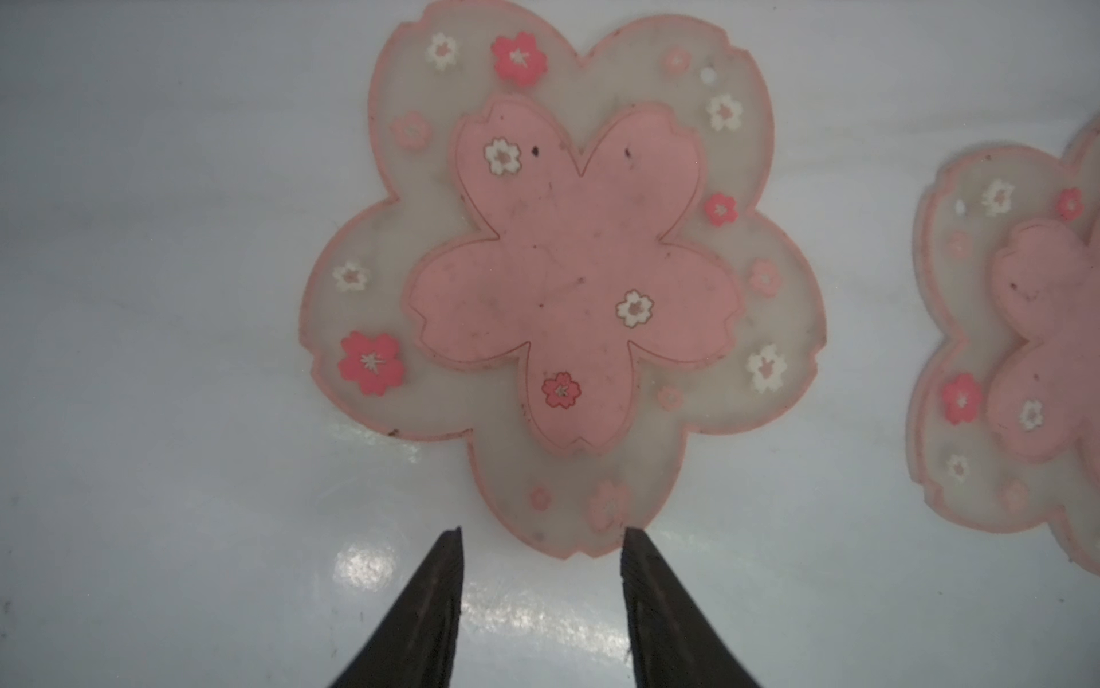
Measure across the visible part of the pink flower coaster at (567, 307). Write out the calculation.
Actual size ≈ 14.2 cm
Edge pixels: (371, 207), (819, 349)
Size in the image = √((819 - 371)² + (349 - 207)²) = 470 px
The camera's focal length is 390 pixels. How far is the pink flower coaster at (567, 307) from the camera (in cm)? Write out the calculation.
Distance = focal length × actual size / size in the image = 390 × 14.2 / 470 = 11.8 cm
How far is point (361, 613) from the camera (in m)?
0.111
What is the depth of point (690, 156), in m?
0.118
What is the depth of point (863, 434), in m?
0.125
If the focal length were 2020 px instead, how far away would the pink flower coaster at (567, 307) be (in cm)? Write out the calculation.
Distance = focal length × actual size / size in the image = 2020 × 14.2 / 470 = 61.0 cm
